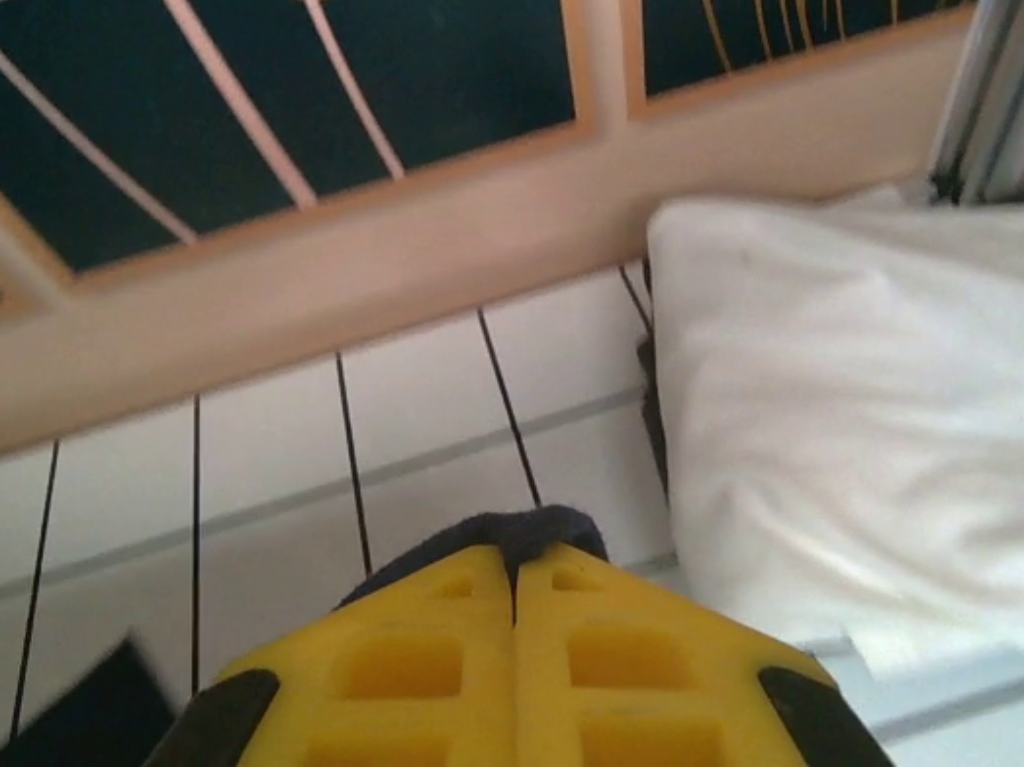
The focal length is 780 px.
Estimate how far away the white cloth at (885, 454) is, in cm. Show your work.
Actual span ≈ 21.5 cm
Edge pixels: (885, 204), (885, 666)
Apparent span = 666 − 204 = 462 px
Distance from the camera = focal length × actual span / apparent span = 780 × 21.5 / 462 = 36.3 cm
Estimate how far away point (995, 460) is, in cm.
31.7
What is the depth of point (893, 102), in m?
0.499
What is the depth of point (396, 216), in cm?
46.9
